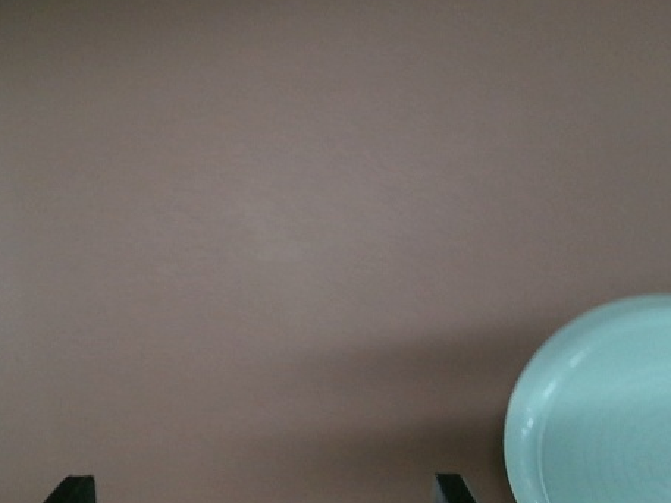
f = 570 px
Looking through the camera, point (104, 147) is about 15.2 in away.
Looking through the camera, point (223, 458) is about 14.6 in away.
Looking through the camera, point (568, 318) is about 13.6 in away.
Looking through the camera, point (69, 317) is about 15.2 in away.
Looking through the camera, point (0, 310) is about 15.5 in away.
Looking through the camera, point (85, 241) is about 15.2 in away.
